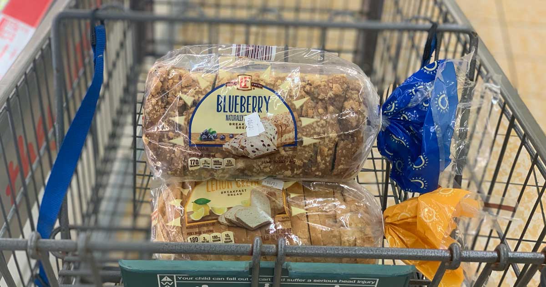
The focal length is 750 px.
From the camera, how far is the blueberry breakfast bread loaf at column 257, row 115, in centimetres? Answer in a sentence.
Looking through the camera, the blueberry breakfast bread loaf at column 257, row 115 is about 65.8 centimeters away.
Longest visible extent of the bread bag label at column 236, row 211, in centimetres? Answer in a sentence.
Measured end to end, the bread bag label at column 236, row 211 is approximately 9.7 centimeters.
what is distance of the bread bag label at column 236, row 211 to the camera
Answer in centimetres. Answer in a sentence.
Measured from the camera, the bread bag label at column 236, row 211 is 65.5 centimeters away.
